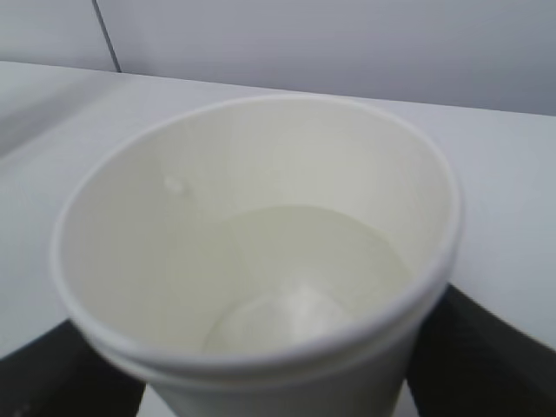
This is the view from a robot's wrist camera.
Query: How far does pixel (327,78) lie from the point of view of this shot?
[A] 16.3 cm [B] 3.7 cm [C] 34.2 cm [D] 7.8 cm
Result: C
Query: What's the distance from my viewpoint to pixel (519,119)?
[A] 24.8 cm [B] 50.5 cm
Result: A
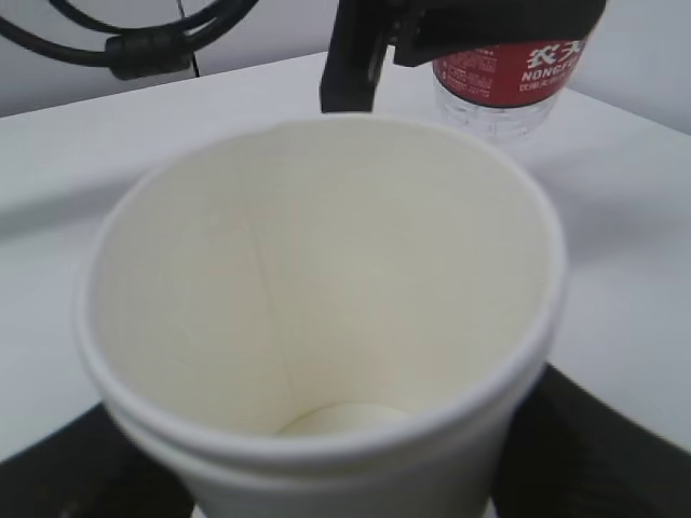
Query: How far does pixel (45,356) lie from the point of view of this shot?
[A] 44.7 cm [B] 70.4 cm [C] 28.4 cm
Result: C
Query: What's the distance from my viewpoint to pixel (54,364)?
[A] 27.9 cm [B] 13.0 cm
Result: A
